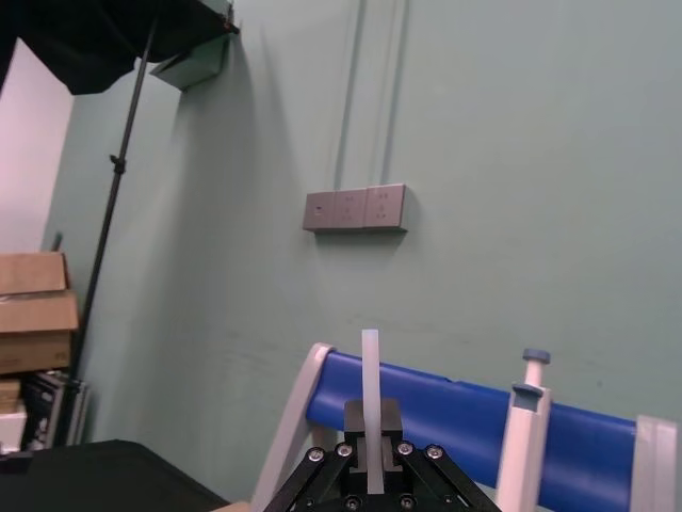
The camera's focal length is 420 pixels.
1. Tell me the distance between the camera and pixel 254,309. Tell me briefly.
Its depth is about 1.106 m.
2. Say the depth of pixel 585,220. Tell me briefly.
0.657 m or so.
3. Tell me how far it is between pixel 585,220 and pixel 635,219. Tell me briefly.
Close to 0.066 m.
4. i need the depth for pixel 191,357
Tell me briefly.
Roughly 1.244 m.
5. Quick one: pixel 345,34 nearer the lens than pixel 146,168? Write 1 for yes and 0 for no.
1
6. the depth at pixel 240,492? Tell me briefly.
Looks like 1.020 m.
7. what is distance of pixel 635,219 to the camera
Tell me briefly.
Close to 0.616 m.
